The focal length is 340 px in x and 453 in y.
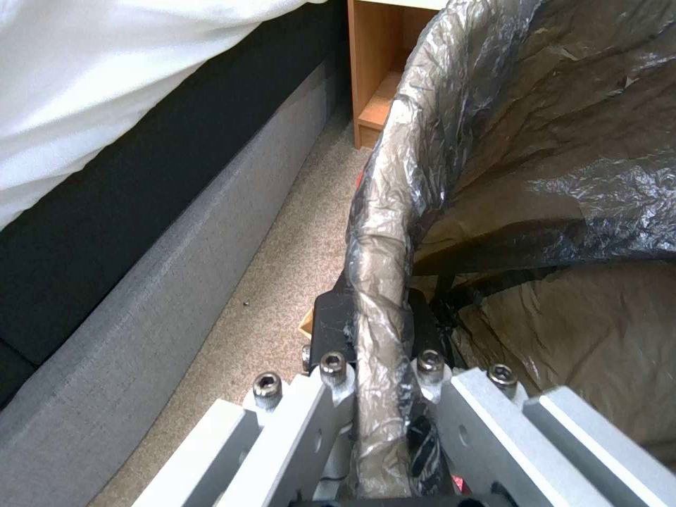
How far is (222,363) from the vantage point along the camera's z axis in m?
0.61

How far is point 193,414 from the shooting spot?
57.4 centimetres

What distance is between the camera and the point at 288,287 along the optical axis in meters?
0.69

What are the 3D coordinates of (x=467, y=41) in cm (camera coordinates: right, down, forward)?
(4.9, -6.0, 12.8)

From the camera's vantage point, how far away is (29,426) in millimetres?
393

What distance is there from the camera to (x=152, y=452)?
0.54m

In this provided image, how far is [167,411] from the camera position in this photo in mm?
576

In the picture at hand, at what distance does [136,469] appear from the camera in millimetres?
529

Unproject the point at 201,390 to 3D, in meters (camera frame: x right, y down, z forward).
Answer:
(-0.235, 0.174, 0.592)

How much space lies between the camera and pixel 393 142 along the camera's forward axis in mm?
119

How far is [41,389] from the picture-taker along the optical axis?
0.40m
